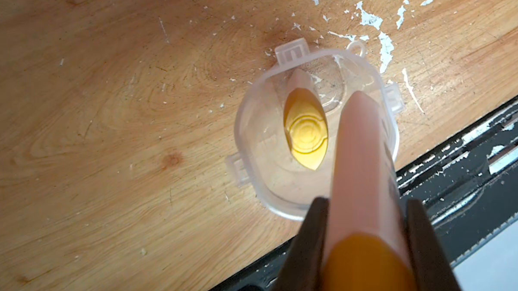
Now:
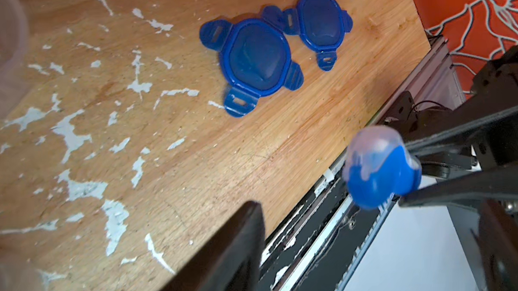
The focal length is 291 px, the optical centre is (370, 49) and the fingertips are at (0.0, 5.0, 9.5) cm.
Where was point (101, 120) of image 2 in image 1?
out of view
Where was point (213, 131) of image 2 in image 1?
out of view
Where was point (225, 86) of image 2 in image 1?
out of view
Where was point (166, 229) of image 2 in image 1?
[415, 70]
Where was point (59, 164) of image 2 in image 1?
out of view
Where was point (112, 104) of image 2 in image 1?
out of view
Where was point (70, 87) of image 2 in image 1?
out of view
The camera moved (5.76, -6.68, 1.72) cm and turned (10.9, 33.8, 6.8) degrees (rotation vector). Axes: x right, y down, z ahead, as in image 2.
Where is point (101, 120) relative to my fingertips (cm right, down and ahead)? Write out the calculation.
Match in image 1: out of view, so can't triangulate
Depth by eye ≈ 23.6 cm
Right of the camera ≈ -21.9 cm
Down from the camera ≈ 5.4 cm
From the fingertips = (right, down, depth) - fingertips = (-21.9, 5.4, 23.6) - (0.0, 5.0, 9.5) = (-21.9, 0.4, 14.1) cm
Between the fingers? no
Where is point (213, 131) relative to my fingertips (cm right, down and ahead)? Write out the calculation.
Match in image 1: out of view, so can't triangulate
Depth by eye ≈ 29.7 cm
Right of the camera ≈ -16.1 cm
Down from the camera ≈ 7.9 cm
From the fingertips = (right, down, depth) - fingertips = (-16.1, 7.9, 29.7) - (0.0, 5.0, 9.5) = (-16.1, 2.9, 20.2) cm
Between the fingers? no
